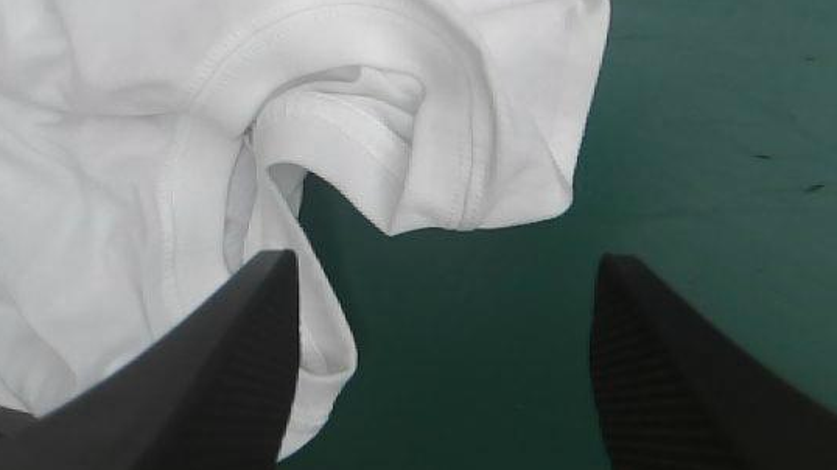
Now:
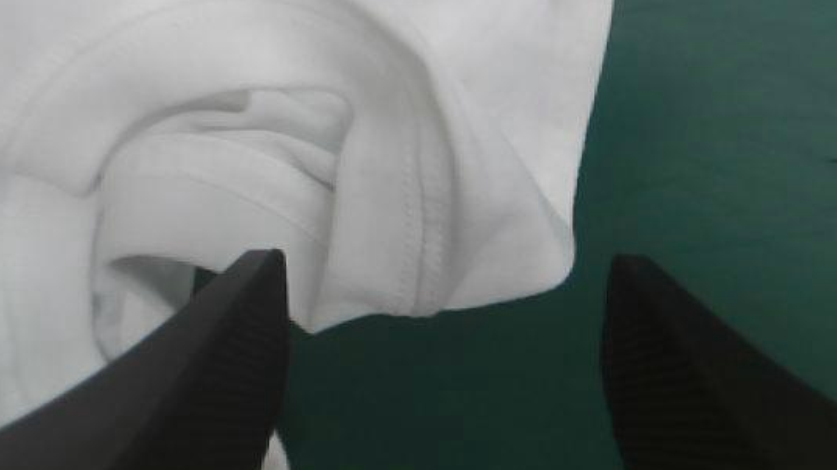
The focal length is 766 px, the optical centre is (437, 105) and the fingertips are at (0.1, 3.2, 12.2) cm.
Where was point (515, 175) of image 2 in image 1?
[535, 136]
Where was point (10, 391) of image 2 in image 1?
[168, 276]
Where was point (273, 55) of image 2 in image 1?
[377, 45]
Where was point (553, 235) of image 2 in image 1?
[556, 180]
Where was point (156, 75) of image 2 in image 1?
[300, 52]
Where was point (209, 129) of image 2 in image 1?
[330, 93]
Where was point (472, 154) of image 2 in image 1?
[507, 117]
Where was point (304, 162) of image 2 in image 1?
[391, 121]
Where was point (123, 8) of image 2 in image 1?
[283, 5]
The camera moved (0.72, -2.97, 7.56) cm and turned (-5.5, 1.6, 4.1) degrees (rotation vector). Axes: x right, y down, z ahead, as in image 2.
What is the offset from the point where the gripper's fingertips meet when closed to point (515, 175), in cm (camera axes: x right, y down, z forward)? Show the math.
Same point in image 1: (535, 136)
Lens distortion: small
With the camera's turn undone = (535, 136) rotated by (5.5, -1.6, -4.1) degrees = (513, 56)
Parallax in y = 56 − 175 = -119 px
Pixels from centre = 56 − 105 = -49 px
Depth = (focal length × move down − pixels from centre × move ahead) ÷ parallax = (766 × (-2.97) − (-49) × 7.56) ÷ (-119) = (-2275.02 − (-370.44)) ÷ (-119) = -1904.58 ÷ (-119) = 16.0 cm
Right of the camera = (x − centre x) × depth ÷ focal length = (515 − 437) × 16.0 ÷ 766 = 1.6 cm
Down from the camera = (y − centre y) × depth ÷ focal length = (175 − 105) × 16.0 ÷ 766 = 1.5 cm
Offset = (right, down, depth) − fingertips = (1.6, 1.5, 16.0) − (0.1, 3.2, 12.2) = (1.5, -1.7, 3.8) cm
If I closed now, would that point be between the fingertips? no
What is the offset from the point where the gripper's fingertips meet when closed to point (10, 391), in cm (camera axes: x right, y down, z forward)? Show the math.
Same point in image 1: (168, 276)
Lens distortion: small
With the camera's turn undone = (168, 276) rotated by (5.5, -1.6, -4.1) degrees = (159, 221)
Parallax in y = 221 − 391 = -170 px
Pixels from centre = 221 − 105 = 116 px
Depth = (focal length × move down − pixels from centre × move ahead) ÷ parallax = (766 × (-2.97) − 116 × 7.56) ÷ (-170) = (-2275.02 − 876.96) ÷ (-170) = -3151.98 ÷ (-170) = 18.5 cm
Right of the camera ≈ -10.1 cm
Down from the camera ≈ 6.9 cm
Offset = (right, down, depth) − fingertips = (-10.1, 6.9, 18.5) − (0.1, 3.2, 12.2) = (-10.2, 3.7, 6.3) cm
If I closed now, would that point be between the fingertips? no
